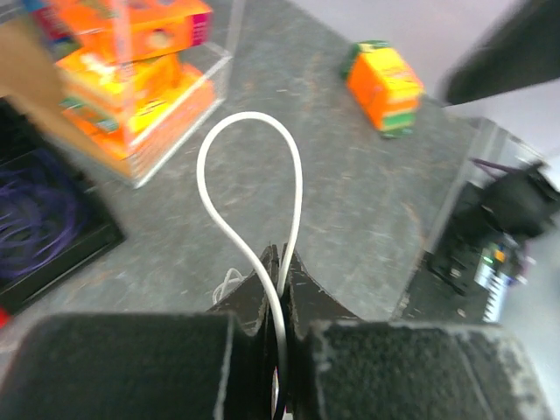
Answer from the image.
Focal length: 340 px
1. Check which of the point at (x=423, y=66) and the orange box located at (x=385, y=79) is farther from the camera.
Looking at the point at (x=423, y=66) and the orange box located at (x=385, y=79), the one further back is the point at (x=423, y=66).
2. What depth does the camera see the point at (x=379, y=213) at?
The point at (x=379, y=213) has a depth from the camera of 0.501 metres.
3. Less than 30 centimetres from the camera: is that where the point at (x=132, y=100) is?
Nope
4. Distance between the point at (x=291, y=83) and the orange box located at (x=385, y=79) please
The direct distance between the point at (x=291, y=83) and the orange box located at (x=385, y=79) works out to 0.154 metres.
